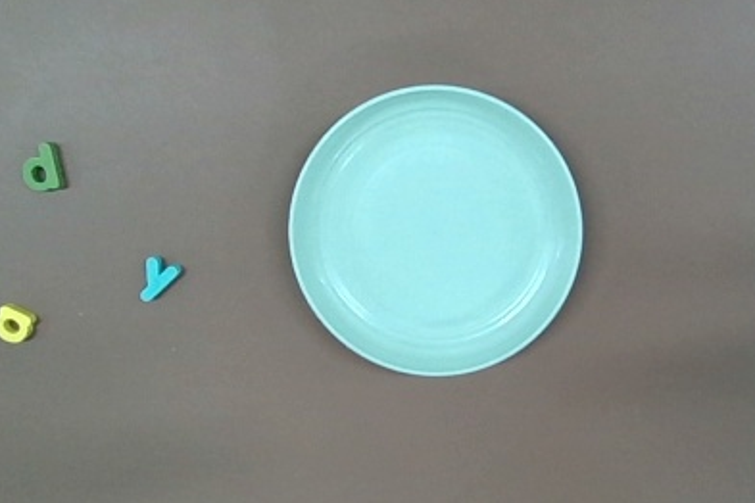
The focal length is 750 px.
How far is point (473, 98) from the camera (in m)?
0.489
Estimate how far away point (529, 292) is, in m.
0.526
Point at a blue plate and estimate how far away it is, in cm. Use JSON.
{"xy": [435, 223], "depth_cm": 52.3}
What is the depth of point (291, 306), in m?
0.541
